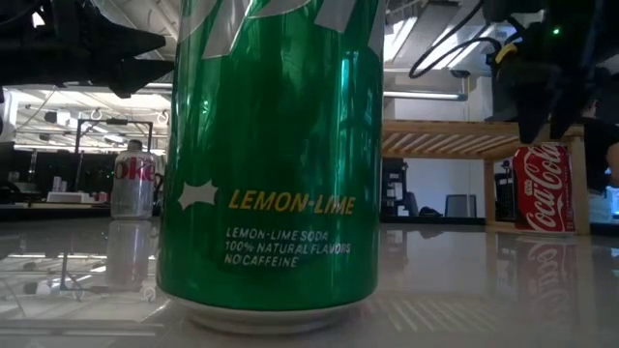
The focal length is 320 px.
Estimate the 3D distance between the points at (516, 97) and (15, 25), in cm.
62.6
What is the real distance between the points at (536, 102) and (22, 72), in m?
0.619
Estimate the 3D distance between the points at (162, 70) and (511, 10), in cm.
46.5
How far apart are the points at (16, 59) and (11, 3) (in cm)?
7.3
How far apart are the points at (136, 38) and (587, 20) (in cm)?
52.3
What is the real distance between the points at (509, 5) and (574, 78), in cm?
15.6
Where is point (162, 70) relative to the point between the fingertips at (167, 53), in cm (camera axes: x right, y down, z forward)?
-2.2, 1.3, 3.0
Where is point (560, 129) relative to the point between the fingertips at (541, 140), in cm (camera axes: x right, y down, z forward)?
3.5, -1.7, 1.1
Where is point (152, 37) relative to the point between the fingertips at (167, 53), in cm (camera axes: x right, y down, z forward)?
0.0, -0.4, -4.3
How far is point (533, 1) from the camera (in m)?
0.359
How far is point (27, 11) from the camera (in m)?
0.394
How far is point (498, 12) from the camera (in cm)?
37.6
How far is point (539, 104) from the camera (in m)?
0.377
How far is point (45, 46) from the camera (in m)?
0.374
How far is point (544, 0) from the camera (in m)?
0.359
